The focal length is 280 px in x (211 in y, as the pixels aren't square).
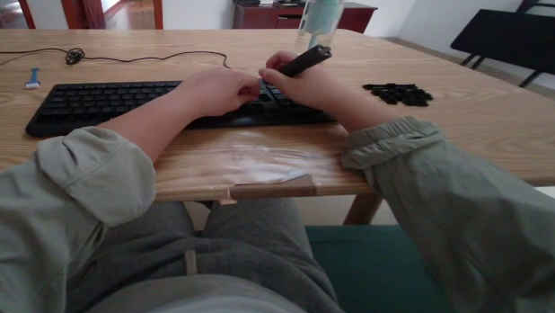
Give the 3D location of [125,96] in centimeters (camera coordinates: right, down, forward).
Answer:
(-21.3, -10.5, 35.2)

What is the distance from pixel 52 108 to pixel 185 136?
193mm

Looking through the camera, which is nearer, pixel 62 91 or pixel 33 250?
pixel 33 250

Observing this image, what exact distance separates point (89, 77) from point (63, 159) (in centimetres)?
34.3

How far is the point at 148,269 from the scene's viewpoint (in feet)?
1.367

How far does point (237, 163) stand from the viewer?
32.2 cm

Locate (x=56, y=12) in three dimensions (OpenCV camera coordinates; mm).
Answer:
(-1894, -1618, 1731)

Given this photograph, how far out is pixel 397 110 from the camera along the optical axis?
483 mm

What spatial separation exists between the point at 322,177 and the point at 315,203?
2.154 ft

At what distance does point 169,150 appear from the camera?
317 millimetres

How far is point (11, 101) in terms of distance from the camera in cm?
31.7

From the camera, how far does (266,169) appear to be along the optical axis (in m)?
0.324

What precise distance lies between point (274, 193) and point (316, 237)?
47.6cm

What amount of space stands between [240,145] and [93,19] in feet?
10.449

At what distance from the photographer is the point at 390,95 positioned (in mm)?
514

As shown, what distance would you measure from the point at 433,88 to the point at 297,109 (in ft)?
0.945

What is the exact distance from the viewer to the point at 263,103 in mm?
408

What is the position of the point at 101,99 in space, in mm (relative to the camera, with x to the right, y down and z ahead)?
(-243, -97, 337)

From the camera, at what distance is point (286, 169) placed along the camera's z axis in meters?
0.330
